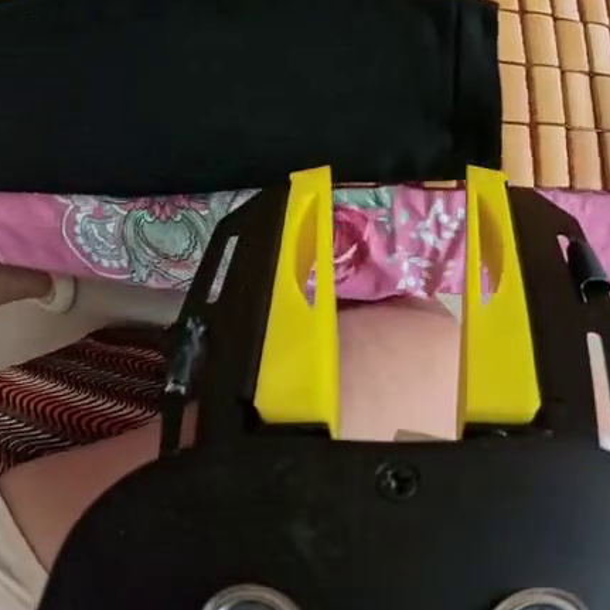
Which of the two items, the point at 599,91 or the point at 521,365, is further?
the point at 599,91

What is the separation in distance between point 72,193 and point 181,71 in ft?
0.358

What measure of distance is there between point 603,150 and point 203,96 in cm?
25.4

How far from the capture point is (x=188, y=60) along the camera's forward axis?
207mm

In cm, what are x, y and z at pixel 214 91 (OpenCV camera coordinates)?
(-5.9, -11.9, 20.9)

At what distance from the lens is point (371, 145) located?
20.5cm

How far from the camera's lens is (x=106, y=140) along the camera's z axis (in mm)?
224

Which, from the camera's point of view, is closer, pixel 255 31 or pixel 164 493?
pixel 164 493

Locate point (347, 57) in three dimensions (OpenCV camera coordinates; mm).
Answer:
(20, -139, 195)

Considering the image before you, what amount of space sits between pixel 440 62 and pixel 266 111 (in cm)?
10.7

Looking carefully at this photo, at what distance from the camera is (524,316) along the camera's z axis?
7.0cm

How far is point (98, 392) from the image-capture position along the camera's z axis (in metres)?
0.508

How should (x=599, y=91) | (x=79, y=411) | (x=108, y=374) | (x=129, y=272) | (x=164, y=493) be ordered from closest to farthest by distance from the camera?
1. (x=164, y=493)
2. (x=599, y=91)
3. (x=129, y=272)
4. (x=79, y=411)
5. (x=108, y=374)

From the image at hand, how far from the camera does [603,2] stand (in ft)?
0.531

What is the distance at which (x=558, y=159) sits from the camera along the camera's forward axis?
19.1cm

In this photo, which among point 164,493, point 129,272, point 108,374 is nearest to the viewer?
point 164,493

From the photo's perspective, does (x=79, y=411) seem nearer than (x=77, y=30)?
No

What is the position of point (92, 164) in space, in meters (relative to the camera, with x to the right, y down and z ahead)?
(-0.139, -0.077, 0.229)

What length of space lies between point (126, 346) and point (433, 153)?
638 millimetres

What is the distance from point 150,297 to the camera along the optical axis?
82.1 centimetres

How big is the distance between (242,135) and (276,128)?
0.020 m

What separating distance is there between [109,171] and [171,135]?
4.9 centimetres

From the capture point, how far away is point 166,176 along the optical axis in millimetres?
225
